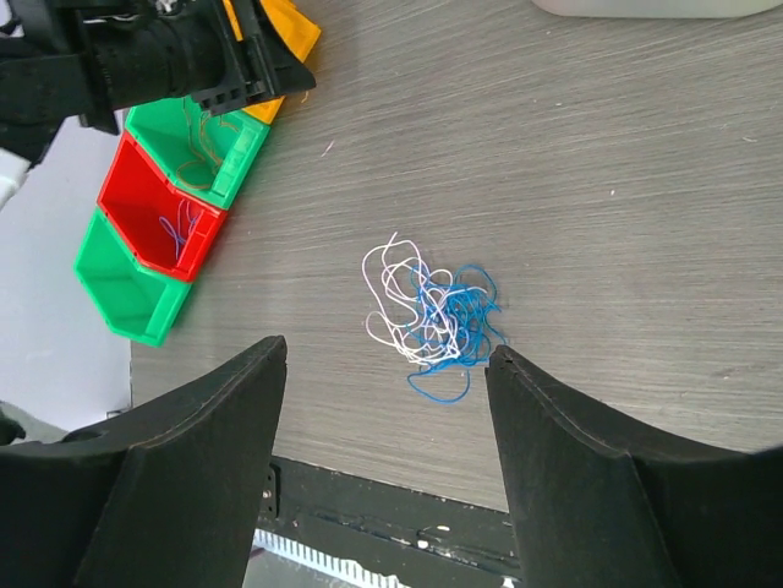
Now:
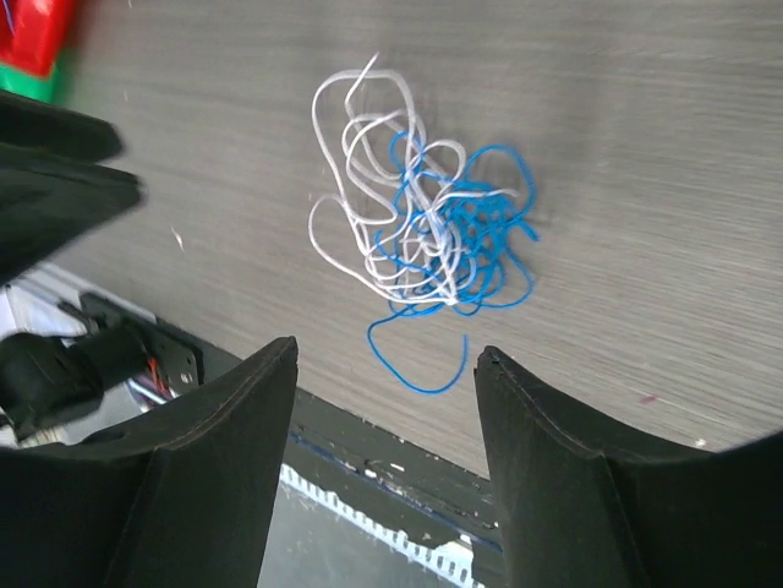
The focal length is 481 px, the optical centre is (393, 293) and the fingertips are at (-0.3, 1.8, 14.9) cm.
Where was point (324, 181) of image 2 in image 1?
[371, 310]
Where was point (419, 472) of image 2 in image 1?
[460, 527]
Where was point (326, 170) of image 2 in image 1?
[371, 303]
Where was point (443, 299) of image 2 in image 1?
[452, 355]
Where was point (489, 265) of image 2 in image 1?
[478, 336]
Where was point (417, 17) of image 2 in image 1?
[416, 212]
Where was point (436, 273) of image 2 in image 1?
[446, 343]
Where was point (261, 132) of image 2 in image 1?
[329, 289]
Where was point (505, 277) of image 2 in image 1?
[490, 343]
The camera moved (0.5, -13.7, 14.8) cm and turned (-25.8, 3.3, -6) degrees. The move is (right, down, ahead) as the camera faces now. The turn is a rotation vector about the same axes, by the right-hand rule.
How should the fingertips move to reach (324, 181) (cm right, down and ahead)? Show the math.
Same point in image 1: (371, 310)
Lens distortion: small
With the camera's turn undone = (371, 310) rotated by (25.8, -3.3, 6) degrees = (350, 77)
Shift in y = 77 - 181 = -104 px
Pixels from centre = 77 - 293 = -216 px
Depth = (focal length * move down - pixels from centre * move ahead) / shift = (481 * (-13.7) - (-216) * 14.8) / (-104) = (-6589.7 - (-3196.8)) / (-104) = -3392.9 / (-104) = 32.6 cm
Right of the camera = (x - centre x) * depth / focal length = (324 - 393) * 32.6 / 481 = -4.7 cm
Down from the camera = (y - centre y) * depth / focal length = (181 - 293) * 32.6 / 481 = -7.6 cm
Offset = (right, down, depth) - fingertips = (-4.7, -7.6, 32.6) - (-0.3, 1.8, 14.9) = (-4.4, -9.4, 17.7) cm
Between the fingers? no
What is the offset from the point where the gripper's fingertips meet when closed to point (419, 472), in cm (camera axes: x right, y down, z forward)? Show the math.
Same point in image 1: (460, 527)
Lens distortion: small
With the camera's turn undone = (460, 527) rotated by (25.8, -3.3, 6) degrees = (415, 298)
Shift in y = 298 - 472 = -174 px
Pixels from centre = 298 - 293 = 5 px
Depth = (focal length * move down - pixels from centre * move ahead) / shift = (481 * (-13.7) - 5 * 14.8) / (-174) = (-6589.7 - 74) / (-174) = -6663.7 / (-174) = 38.3 cm
Right of the camera = (x - centre x) * depth / focal length = (419 - 393) * 38.3 / 481 = 2.1 cm
Down from the camera = (y - centre y) * depth / focal length = (472 - 293) * 38.3 / 481 = 14.3 cm
Offset = (right, down, depth) - fingertips = (2.1, 14.3, 38.3) - (-0.3, 1.8, 14.9) = (2.4, 12.5, 23.4) cm
Between the fingers? no
